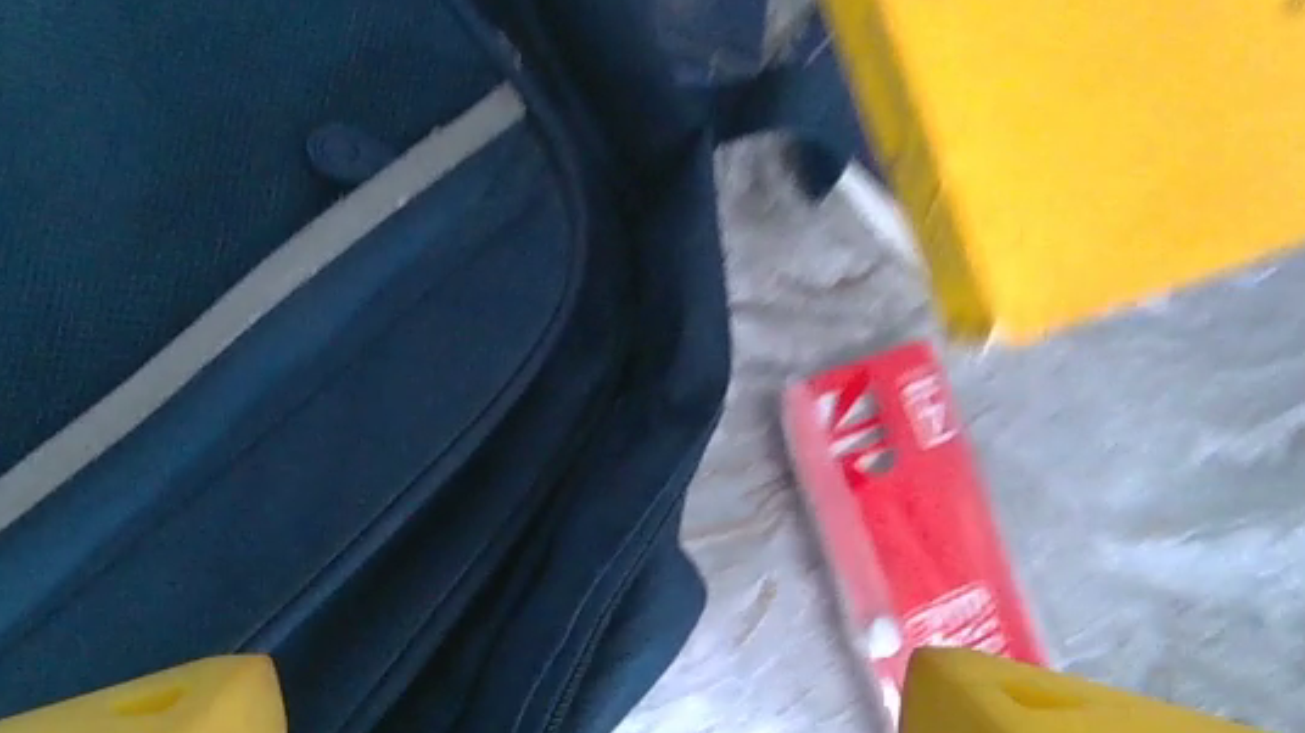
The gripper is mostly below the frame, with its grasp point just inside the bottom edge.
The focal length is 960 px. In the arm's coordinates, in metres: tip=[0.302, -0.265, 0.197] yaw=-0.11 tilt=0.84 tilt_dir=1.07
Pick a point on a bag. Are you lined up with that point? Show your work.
Bag: pixel (251, 247)
Where the gripper would land if lowered vertically: (364, 680)
Gap right in the picture ≈ -0.033 m
Gap up in the picture ≈ 0.088 m
Picture right, in the arm's axes = (cos(yaw), sin(yaw)) = (cos(-0.11), sin(-0.11)) = (0.994, -0.110)
Picture up, in the arm's axes = (-sin(yaw), cos(yaw)) = (0.110, 0.994)
Move = gap right * picture right + gap up * picture up = -0.033 * (0.994, -0.110) + 0.088 * (0.110, 0.994) = (-0.023, 0.091) m
New position = tip + move = (0.302, -0.265) + (-0.023, 0.091) = (0.279, -0.174) m
Length of the move = sqrt((-0.023)^2 + 0.091^2) = 0.094 m
Lined up (within 0.02 m)? 0.094 >= 0.02, so no
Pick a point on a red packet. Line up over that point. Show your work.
Red packet: pixel (880, 444)
Where the gripper would land if lowered vertically: (364, 680)
Gap right in the picture ≈ 0.177 m
Gap up in the picture ≈ 0.073 m
Picture right, in the arm's axes = (cos(yaw), sin(yaw)) = (cos(-0.11), sin(-0.11)) = (0.994, -0.110)
Picture up, in the arm's axes = (-sin(yaw), cos(yaw)) = (0.110, 0.994)
Move = gap right * picture right + gap up * picture up = 0.177 * (0.994, -0.110) + 0.073 * (0.110, 0.994) = (0.184, 0.053) m
New position = tip + move = (0.302, -0.265) + (0.184, 0.053) = (0.486, -0.212) m
Length of the move = sqrt(0.184^2 + 0.053^2) = 0.191 m
Lined up before moving (within 0.02 m)? 0.191 >= 0.02, so no
